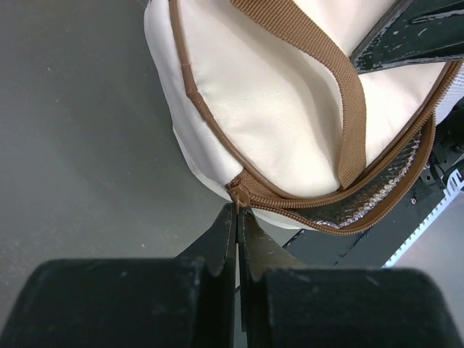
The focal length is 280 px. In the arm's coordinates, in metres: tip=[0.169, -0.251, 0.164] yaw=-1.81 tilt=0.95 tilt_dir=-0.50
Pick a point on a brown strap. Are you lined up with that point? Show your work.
Brown strap: pixel (280, 17)
Where the gripper would land, going straight down: (189, 197)
Gap right in the image ≈ 0.008 m
Gap up in the image ≈ 0.085 m
Image right, in the arm's axes = (cos(yaw), sin(yaw)) = (cos(-1.81), sin(-1.81)) = (-0.237, -0.972)
Image up, in the arm's axes = (-sin(yaw), cos(yaw)) = (0.972, -0.237)
Move = gap right * image right + gap up * image up = 0.008 * (-0.237, -0.972) + 0.085 * (0.972, -0.237) = (0.081, -0.028) m
New position = tip + move = (0.169, -0.251) + (0.081, -0.028) = (0.250, -0.279) m
Length of the move = sqrt(0.081^2 + (-0.028)^2) = 0.086 m
Lined up (within 0.02 m)? 0.086 >= 0.02, so no
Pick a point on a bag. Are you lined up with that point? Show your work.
Bag: pixel (315, 144)
Where the gripper would land, going straight down: (189, 197)
Gap right in the image ≈ 0.039 m
Gap up in the image ≈ 0.035 m
Image right, in the arm's axes = (cos(yaw), sin(yaw)) = (cos(-1.81), sin(-1.81)) = (-0.237, -0.972)
Image up, in the arm's axes = (-sin(yaw), cos(yaw)) = (0.972, -0.237)
Move = gap right * image right + gap up * image up = 0.039 * (-0.237, -0.972) + 0.035 * (0.972, -0.237) = (0.025, -0.046) m
New position = tip + move = (0.169, -0.251) + (0.025, -0.046) = (0.194, -0.297) m
Length of the move = sqrt(0.025^2 + (-0.046)^2) = 0.052 m
Lined up (within 0.02 m)? 0.052 >= 0.02, so no
